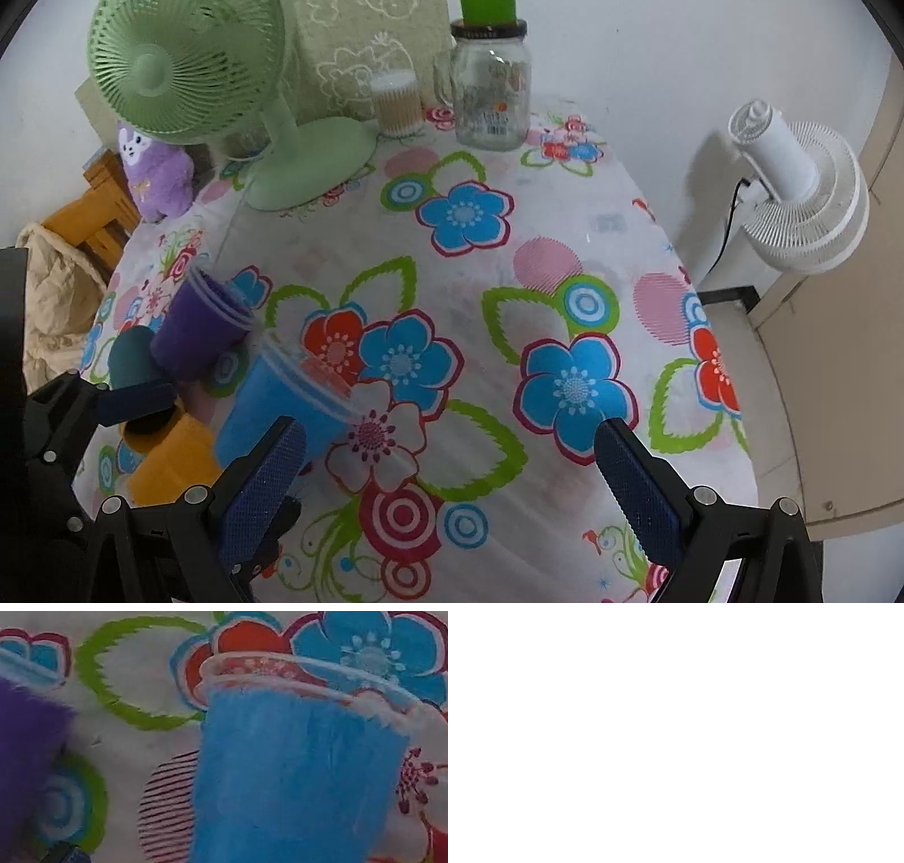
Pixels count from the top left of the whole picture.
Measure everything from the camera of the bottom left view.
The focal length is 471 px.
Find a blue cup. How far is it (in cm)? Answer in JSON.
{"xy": [285, 821], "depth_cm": 12.2}
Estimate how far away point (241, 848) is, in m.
0.124
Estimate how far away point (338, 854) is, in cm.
12.6
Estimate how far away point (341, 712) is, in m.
0.121
